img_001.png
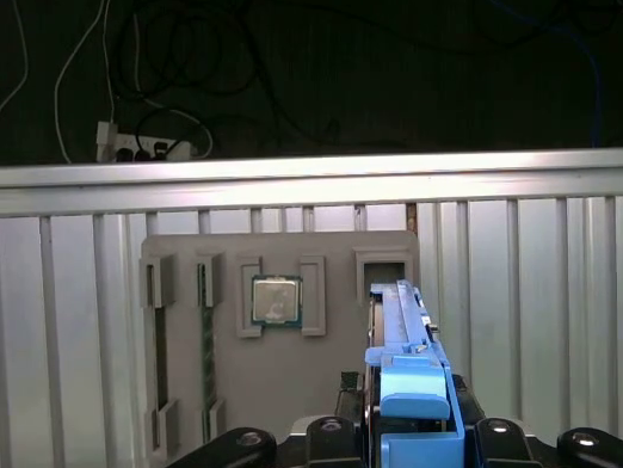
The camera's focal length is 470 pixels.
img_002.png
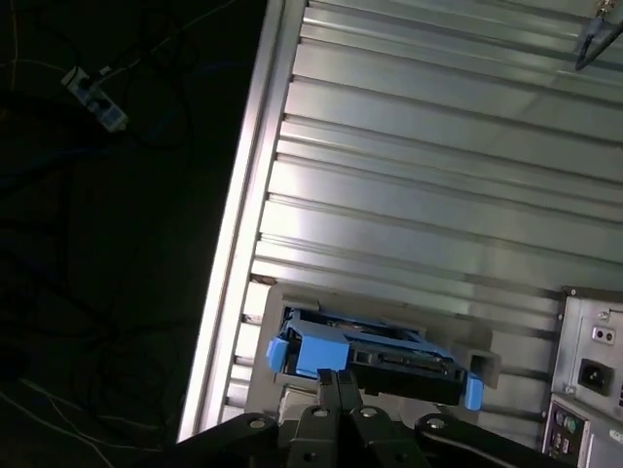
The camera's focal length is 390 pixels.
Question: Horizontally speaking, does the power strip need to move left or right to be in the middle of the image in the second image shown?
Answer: right

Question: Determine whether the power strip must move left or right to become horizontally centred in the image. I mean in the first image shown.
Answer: right

